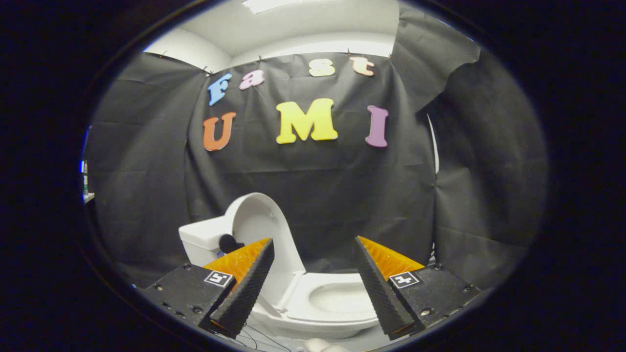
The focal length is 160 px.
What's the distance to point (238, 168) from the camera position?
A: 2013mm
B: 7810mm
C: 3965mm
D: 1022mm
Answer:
D: 1022mm
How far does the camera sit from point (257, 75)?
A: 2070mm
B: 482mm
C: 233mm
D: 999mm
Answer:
D: 999mm
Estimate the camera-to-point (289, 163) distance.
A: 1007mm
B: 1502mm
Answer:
A: 1007mm
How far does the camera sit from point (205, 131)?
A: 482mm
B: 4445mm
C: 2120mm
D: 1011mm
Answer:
D: 1011mm
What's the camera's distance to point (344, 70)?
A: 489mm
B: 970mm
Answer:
B: 970mm
